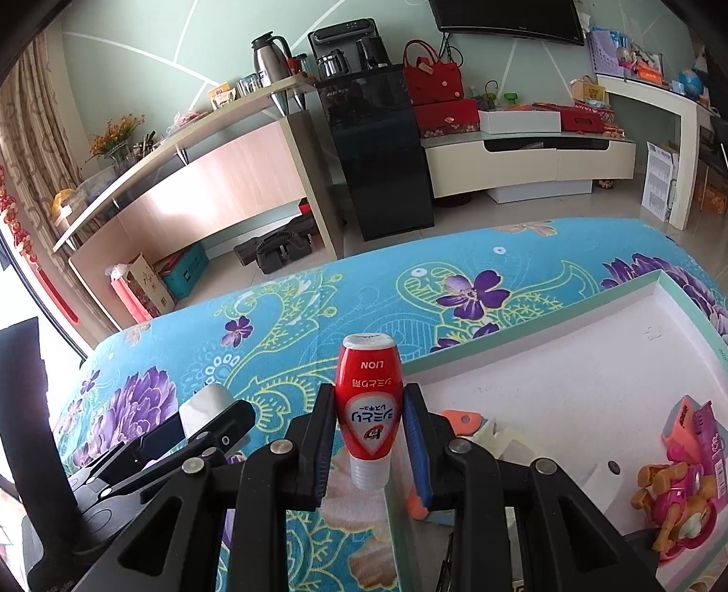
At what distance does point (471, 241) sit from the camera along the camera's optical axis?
30.6cm

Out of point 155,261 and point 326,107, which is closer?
point 326,107

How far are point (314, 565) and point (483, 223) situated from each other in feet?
4.167

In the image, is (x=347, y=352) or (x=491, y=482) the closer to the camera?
(x=491, y=482)

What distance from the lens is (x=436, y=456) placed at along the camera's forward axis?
72 mm

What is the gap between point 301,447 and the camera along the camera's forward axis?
76 mm

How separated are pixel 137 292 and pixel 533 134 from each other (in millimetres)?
1954

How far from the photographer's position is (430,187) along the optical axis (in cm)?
114.2

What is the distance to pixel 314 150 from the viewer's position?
105.6 cm

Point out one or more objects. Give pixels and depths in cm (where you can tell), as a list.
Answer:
- charger (204,409): 15.3 cm
- pink packet (704,442)
- pink-orange toy (675,504)
- mint-edged white box (581,381): 15.8 cm

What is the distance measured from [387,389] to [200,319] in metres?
0.330

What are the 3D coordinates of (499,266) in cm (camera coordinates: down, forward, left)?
(-3.1, 26.5, -13.4)

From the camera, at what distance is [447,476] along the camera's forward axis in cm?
6.6

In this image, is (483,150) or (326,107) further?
(483,150)

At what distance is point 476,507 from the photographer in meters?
0.049

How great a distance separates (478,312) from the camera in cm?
23.4

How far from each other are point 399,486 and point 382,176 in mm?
1115

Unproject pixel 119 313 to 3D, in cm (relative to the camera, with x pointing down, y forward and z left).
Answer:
(5.9, 109.6, 125.9)
